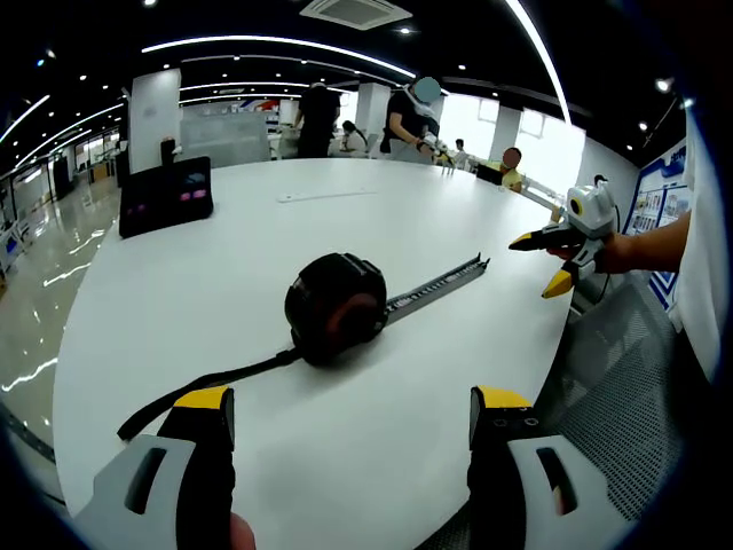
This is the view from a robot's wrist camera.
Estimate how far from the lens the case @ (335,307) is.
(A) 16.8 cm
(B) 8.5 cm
A
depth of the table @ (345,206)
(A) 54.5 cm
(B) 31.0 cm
A
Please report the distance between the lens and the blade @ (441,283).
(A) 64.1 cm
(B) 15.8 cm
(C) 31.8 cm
C
